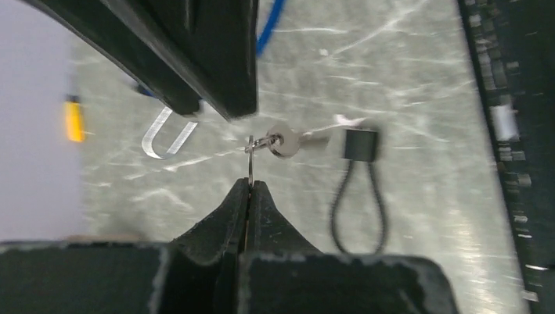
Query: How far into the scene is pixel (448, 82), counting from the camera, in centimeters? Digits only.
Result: 31.1
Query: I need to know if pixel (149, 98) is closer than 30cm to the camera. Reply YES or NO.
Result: NO
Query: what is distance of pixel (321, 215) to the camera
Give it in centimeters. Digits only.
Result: 38.4
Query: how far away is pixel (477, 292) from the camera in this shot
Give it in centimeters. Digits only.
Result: 30.1
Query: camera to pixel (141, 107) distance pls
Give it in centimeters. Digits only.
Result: 57.0
